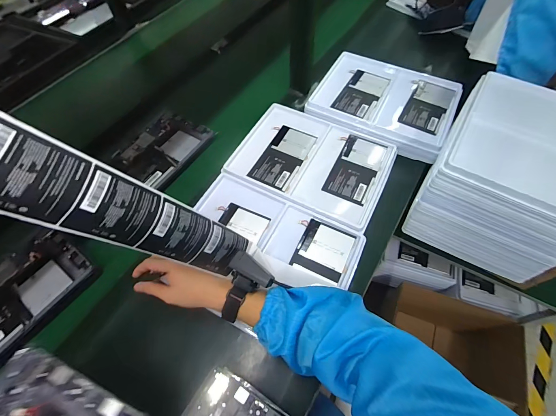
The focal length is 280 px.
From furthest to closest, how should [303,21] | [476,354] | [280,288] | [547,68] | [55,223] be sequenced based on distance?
[476,354], [547,68], [303,21], [280,288], [55,223]

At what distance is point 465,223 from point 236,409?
50.2 centimetres

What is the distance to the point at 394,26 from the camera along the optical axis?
0.912 metres

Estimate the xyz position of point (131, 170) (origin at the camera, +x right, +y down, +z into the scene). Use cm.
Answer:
(-32.1, -8.1, 62.3)

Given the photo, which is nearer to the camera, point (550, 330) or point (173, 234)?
point (173, 234)

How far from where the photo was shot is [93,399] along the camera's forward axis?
32.2 centimetres

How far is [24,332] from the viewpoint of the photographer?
1.538ft

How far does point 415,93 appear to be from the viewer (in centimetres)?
69.0

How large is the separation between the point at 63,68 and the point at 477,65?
1.188 metres

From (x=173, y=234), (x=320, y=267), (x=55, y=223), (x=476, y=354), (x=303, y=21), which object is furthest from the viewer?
(x=476, y=354)

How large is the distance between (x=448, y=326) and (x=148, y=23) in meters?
1.578

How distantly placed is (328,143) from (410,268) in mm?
589

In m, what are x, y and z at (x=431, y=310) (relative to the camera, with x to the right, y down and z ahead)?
(0.612, 0.408, 1.131)

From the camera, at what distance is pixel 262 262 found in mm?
474

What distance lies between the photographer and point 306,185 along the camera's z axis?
1.954 feet

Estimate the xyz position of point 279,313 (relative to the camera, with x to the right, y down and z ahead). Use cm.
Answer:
(0.3, 15.1, 40.6)

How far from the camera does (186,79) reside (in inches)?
33.96

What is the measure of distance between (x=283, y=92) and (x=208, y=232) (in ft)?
1.648

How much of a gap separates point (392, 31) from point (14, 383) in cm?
117.2

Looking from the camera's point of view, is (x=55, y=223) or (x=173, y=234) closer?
(x=55, y=223)

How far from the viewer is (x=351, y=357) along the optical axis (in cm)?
35.9

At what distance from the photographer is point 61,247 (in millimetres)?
537

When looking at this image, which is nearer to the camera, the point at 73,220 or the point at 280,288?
the point at 73,220
